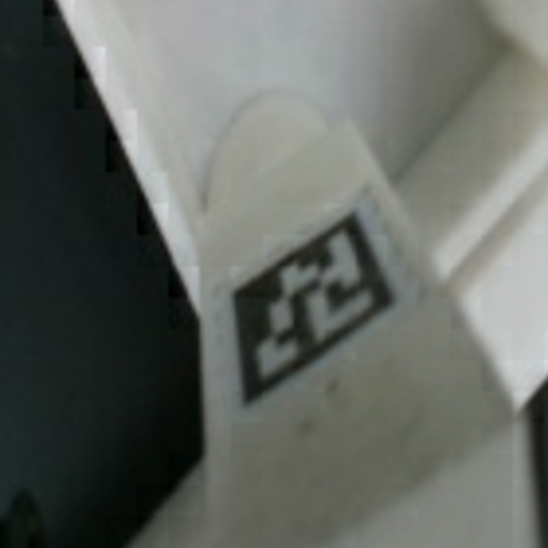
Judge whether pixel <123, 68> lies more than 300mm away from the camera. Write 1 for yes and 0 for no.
0

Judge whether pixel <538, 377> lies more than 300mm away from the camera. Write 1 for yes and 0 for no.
0

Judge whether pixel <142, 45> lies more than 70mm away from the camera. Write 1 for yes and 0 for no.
1

